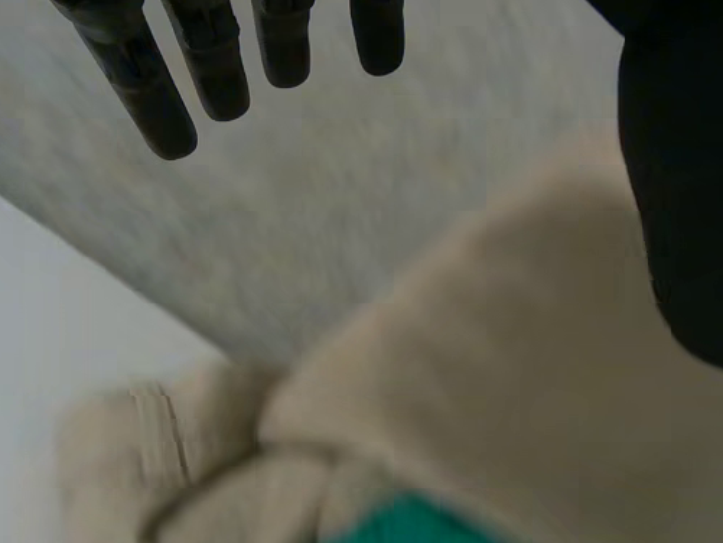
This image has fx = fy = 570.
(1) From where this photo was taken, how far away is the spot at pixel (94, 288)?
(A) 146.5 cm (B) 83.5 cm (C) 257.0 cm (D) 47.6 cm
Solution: D
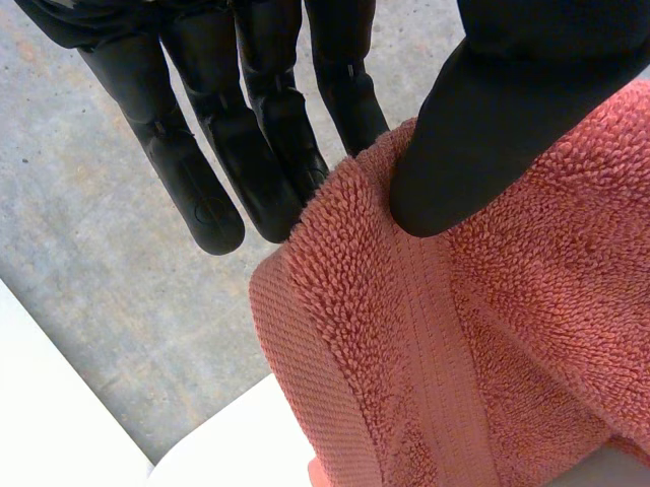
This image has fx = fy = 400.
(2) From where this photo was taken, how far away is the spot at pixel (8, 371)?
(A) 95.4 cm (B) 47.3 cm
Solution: B
